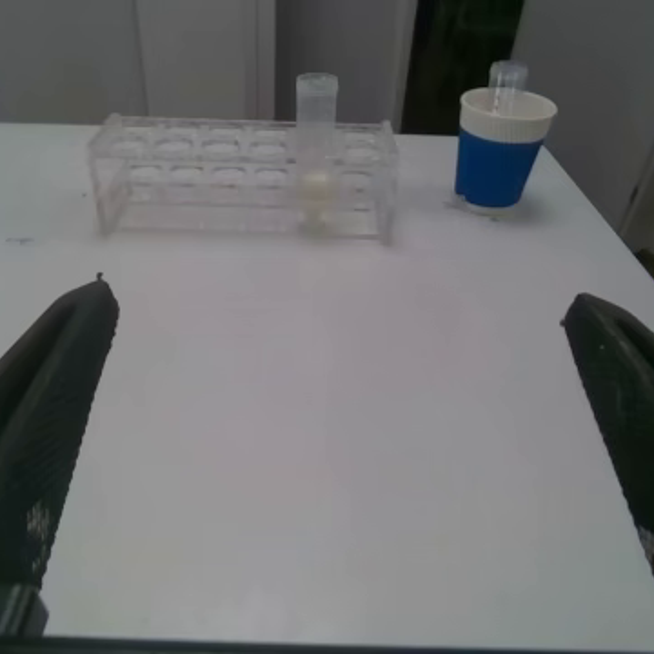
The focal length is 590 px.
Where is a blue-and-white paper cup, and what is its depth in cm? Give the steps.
Position in the image: (500, 138)
Endpoints: (459, 147), (537, 154)
Size in the image = √((537 − 459)² + (154 − 147)²) = 78 px
True size ≈ 6.4 cm
Distance = focal length × true size ÷ size in the image = 590 × 6.4 ÷ 78 = 48.4 cm
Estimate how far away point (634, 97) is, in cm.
143.2
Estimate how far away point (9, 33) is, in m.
1.274
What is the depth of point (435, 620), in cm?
25.0
